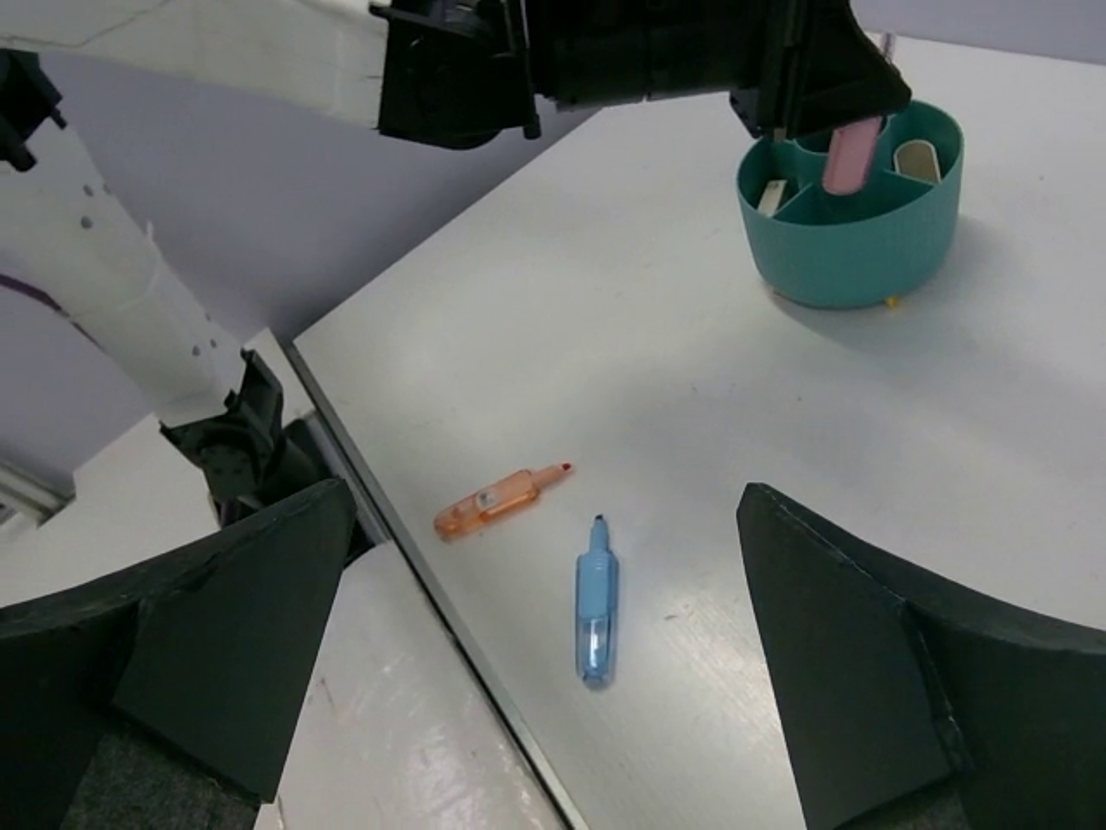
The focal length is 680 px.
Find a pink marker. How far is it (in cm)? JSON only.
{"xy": [851, 156], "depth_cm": 40.6}
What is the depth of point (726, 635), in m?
0.40
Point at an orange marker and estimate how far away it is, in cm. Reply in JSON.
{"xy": [515, 491], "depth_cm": 50.7}
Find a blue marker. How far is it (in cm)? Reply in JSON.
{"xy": [597, 566], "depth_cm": 44.2}
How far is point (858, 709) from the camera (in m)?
0.09
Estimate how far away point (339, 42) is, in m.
0.31
